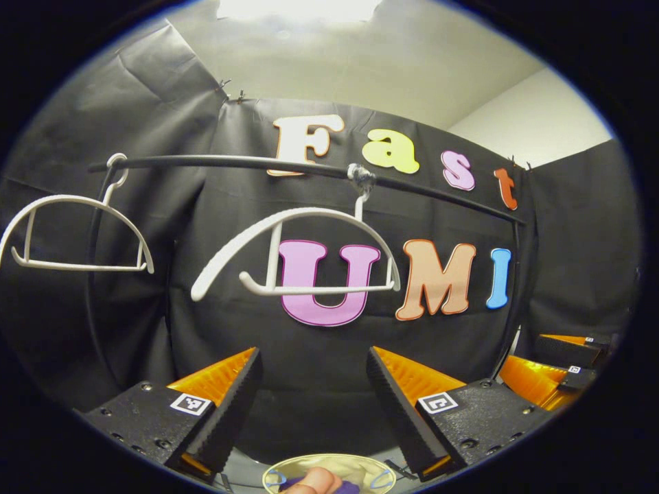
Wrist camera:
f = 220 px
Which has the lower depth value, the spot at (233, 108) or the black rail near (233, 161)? black rail near (233, 161)
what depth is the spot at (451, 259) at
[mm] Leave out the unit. 670
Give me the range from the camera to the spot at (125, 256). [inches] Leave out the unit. 13.4
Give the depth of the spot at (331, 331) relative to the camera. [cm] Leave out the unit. 60.7
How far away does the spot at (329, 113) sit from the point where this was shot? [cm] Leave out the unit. 76.4
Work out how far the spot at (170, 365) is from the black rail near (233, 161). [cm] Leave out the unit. 68.7
